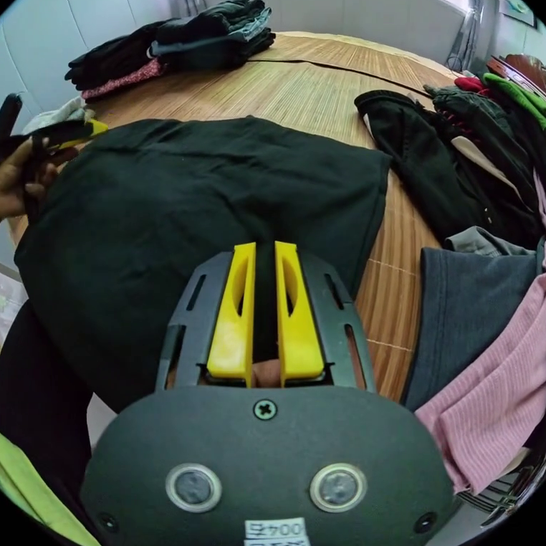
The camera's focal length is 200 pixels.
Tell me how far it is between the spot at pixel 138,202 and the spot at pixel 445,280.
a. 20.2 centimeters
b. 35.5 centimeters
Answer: b.
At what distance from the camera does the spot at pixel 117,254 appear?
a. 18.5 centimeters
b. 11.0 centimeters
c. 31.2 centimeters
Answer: a.
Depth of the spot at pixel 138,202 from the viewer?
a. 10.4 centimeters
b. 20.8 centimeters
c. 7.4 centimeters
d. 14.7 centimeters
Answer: b.
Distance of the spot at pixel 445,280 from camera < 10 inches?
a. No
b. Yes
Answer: b.
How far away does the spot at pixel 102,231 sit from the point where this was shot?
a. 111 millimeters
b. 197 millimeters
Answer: b.
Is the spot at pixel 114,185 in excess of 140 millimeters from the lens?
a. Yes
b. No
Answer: a.
